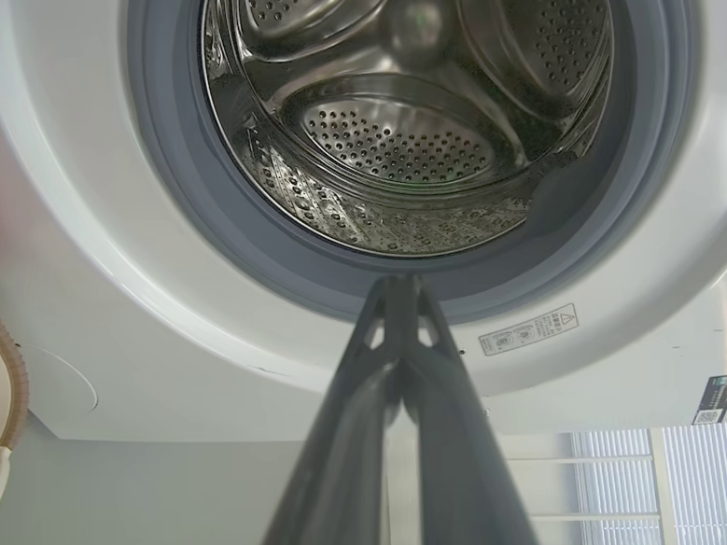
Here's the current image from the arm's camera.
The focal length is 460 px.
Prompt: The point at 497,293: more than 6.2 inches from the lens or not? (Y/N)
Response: Y.

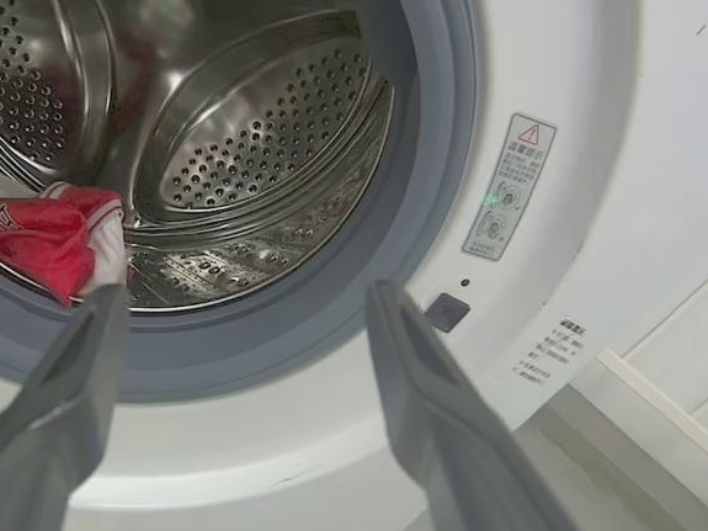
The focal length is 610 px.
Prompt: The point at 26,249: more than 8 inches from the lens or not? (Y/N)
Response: Y.

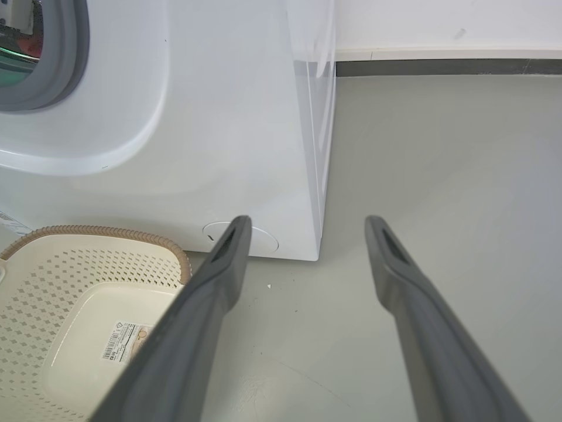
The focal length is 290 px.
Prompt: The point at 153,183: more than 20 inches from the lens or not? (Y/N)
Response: N.

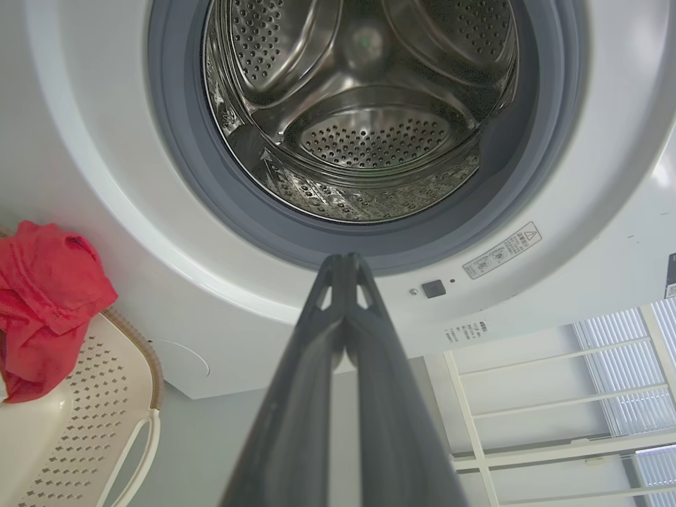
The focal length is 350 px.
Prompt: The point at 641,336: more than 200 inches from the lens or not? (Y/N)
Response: N.

